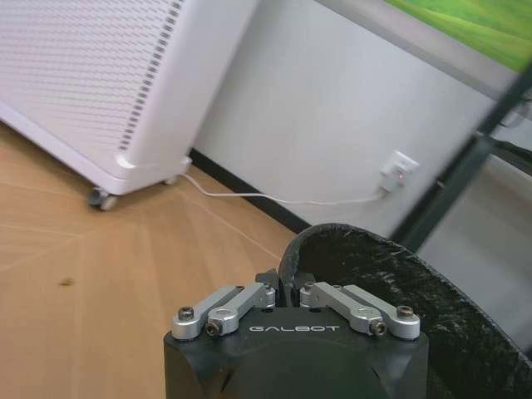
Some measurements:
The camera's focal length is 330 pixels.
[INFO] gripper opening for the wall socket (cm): 8
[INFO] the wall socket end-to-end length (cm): 13
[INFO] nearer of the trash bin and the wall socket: trash bin
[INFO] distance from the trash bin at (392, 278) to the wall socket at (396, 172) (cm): 81
